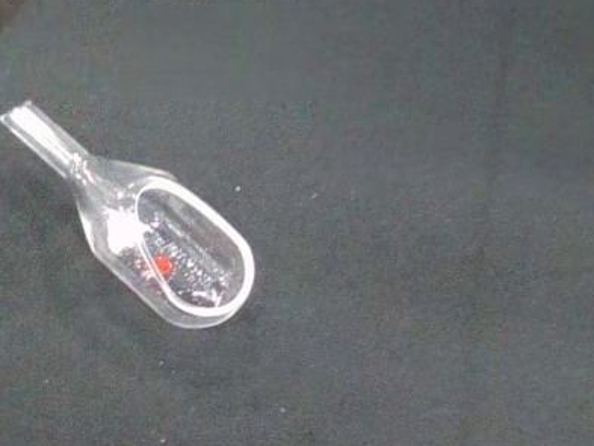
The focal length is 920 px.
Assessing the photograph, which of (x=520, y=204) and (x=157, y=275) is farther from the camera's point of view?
(x=520, y=204)

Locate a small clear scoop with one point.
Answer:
(165,244)

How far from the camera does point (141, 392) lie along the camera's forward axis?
0.283 m

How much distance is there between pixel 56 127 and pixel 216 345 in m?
0.093

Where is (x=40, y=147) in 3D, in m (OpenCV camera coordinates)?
(-0.086, -0.025, 0.315)

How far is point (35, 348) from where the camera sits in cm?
28.4

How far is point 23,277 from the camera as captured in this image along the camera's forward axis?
297 millimetres

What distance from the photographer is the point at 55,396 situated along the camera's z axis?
10.87 inches

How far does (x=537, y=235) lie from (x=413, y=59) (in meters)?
0.096

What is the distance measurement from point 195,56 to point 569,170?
0.159 m

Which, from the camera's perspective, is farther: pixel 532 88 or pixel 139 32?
pixel 532 88

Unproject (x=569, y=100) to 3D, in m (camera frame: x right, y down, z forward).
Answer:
(0.119, -0.054, 0.406)

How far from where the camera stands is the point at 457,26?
0.419 m

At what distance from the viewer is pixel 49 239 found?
0.308m

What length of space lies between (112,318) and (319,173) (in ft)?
0.329

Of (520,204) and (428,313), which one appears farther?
(520,204)

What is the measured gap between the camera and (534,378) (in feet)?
1.041

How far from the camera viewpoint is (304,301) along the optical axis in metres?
0.315
